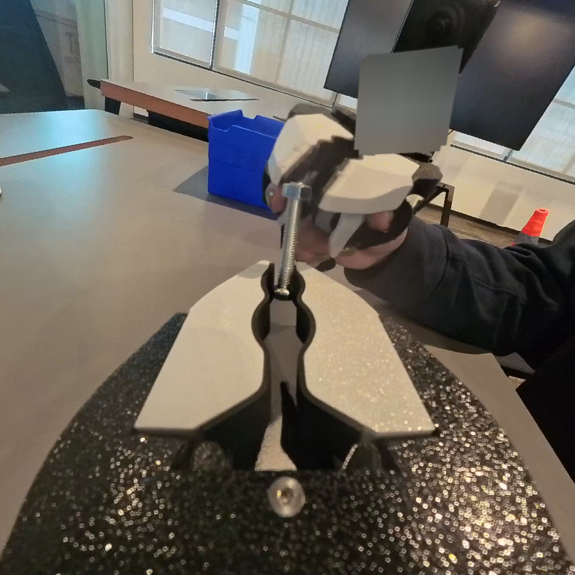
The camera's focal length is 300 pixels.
> i need the depth for the point at 571,2
I need it in centimeters. Number only.
200
> Could you check which is nearer to the camera, the point at 121,78 or the point at 277,244?
point at 277,244
> Range to the point at 134,233, in centimeters? Number only.
31
> What depth does the camera see the point at 147,367 at, in centimeters? Number only.
8
> Is it more than 800 centimetres from the camera to the point at 221,67? Write 1 for yes and 0 for no.
0
